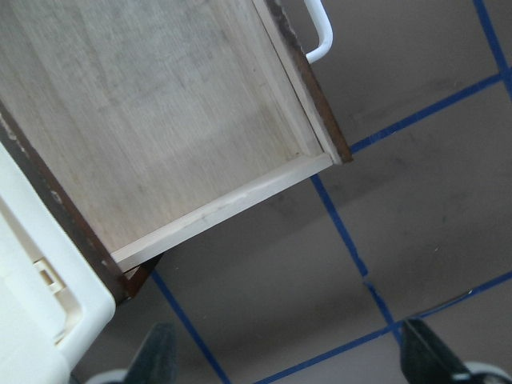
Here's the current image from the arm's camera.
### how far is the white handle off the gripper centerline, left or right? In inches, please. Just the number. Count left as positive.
-1.3

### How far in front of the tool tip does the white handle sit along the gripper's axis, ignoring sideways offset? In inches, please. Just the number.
5.3

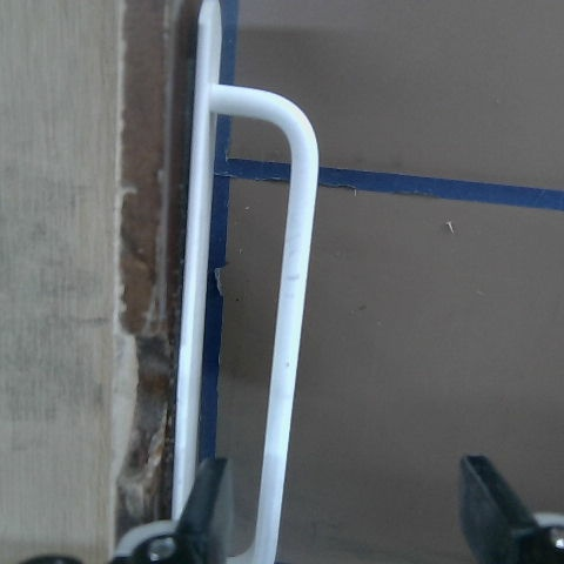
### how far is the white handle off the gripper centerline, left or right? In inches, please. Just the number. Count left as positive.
1.4

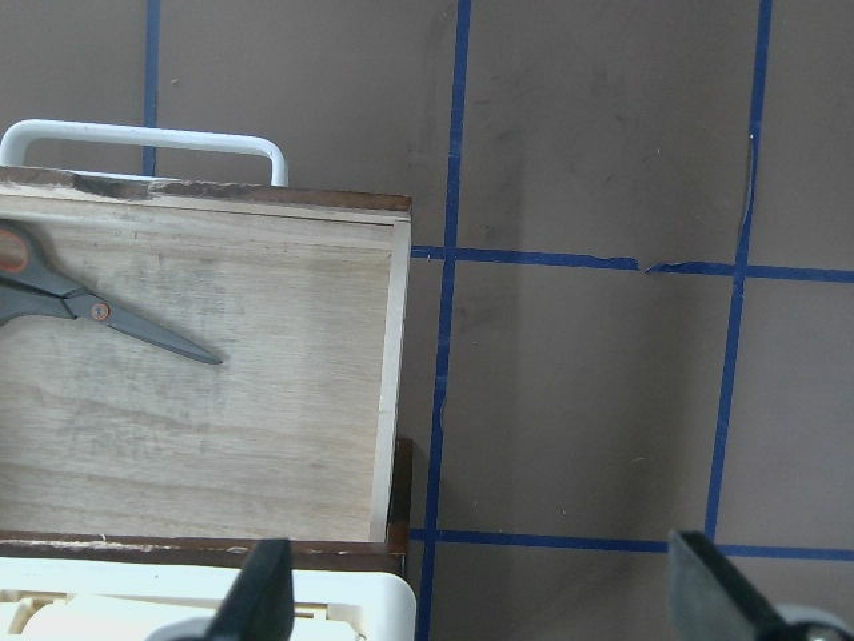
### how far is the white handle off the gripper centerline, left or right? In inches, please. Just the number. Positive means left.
9.8

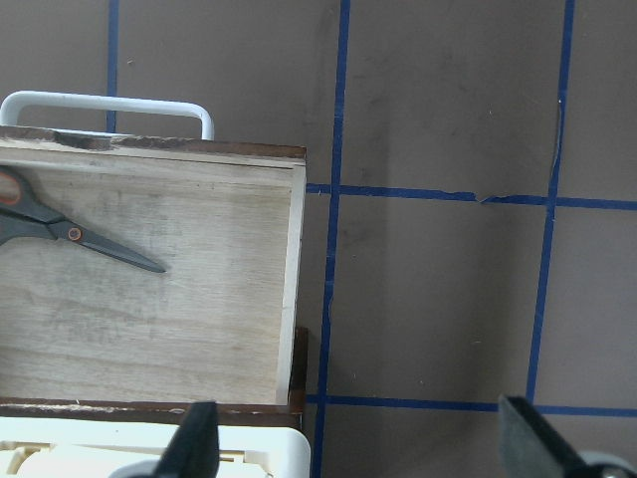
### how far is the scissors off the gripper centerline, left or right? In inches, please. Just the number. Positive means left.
10.3

